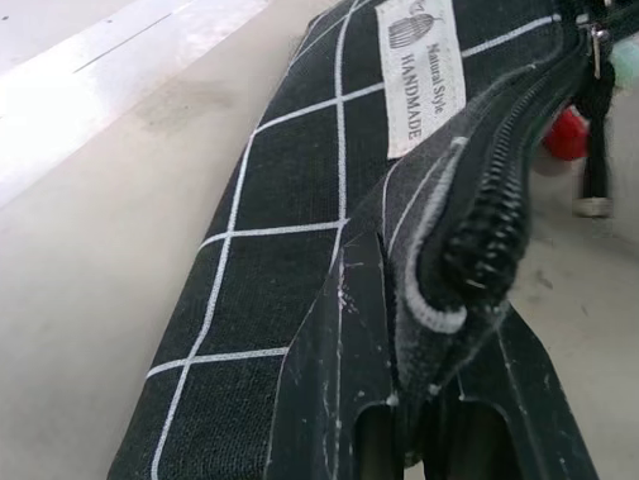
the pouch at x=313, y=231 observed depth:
5.5 inches.
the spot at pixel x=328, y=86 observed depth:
6.3 inches.
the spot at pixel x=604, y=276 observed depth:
6.2 inches.
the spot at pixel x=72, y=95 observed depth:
8.3 inches.
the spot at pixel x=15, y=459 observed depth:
4.9 inches.
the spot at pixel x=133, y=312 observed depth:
5.9 inches.
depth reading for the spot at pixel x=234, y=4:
10.3 inches.
